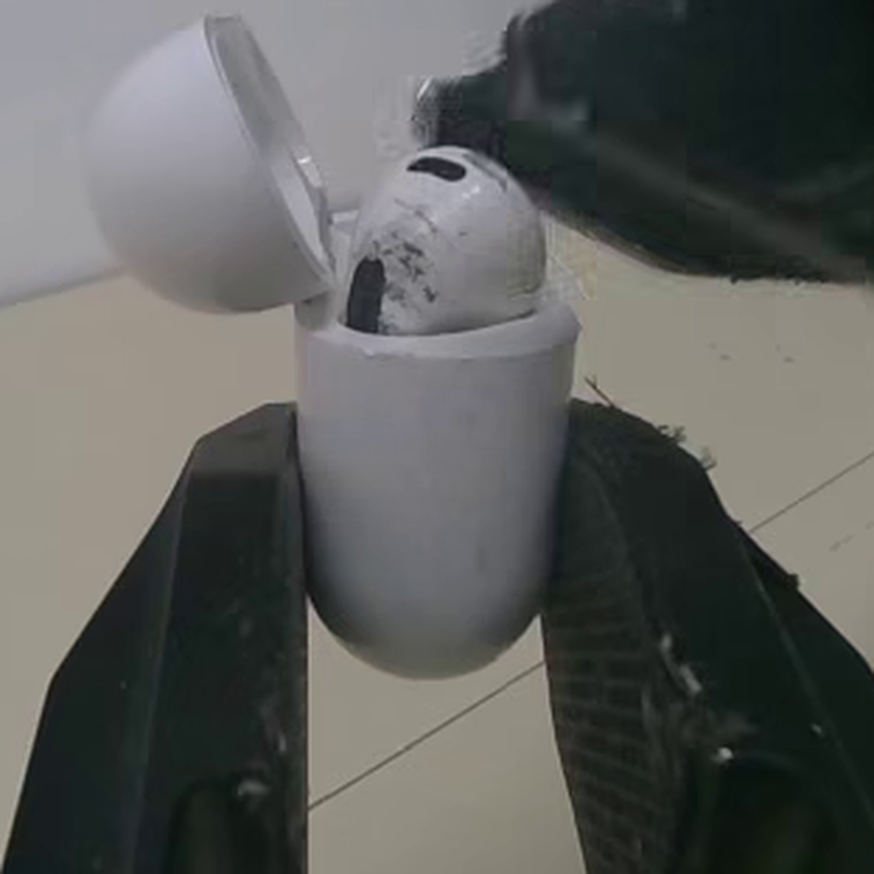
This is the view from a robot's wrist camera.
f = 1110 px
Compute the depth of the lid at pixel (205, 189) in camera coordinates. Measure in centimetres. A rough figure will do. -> 7cm
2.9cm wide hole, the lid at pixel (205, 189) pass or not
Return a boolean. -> true
